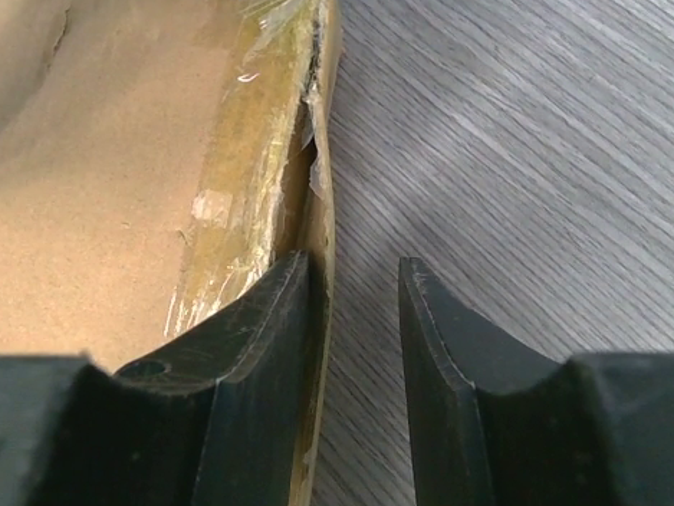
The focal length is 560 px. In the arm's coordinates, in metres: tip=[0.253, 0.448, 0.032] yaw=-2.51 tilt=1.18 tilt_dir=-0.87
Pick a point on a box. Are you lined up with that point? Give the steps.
Box: at (115, 130)
Going straight down, the gripper lands at: (358, 281)
Offset right in the picture: about -0.061 m
Offset up in the picture: about 0.036 m
Picture right, in the arm's axes = (cos(yaw), sin(yaw)) = (cos(-2.51), sin(-2.51)) = (-0.807, -0.590)
Picture up, in the arm's axes = (-sin(yaw), cos(yaw)) = (0.590, -0.807)
Move = offset right * picture right + offset up * picture up = -0.061 * (-0.807, -0.590) + 0.036 * (0.590, -0.807) = (0.070, 0.007) m
New position = tip + move = (0.253, 0.448) + (0.070, 0.007) = (0.323, 0.455) m
Distance to move = sqrt(0.070^2 + 0.007^2) = 0.070 m
Lined up (within 0.02 m)? 0.070 >= 0.02, so no
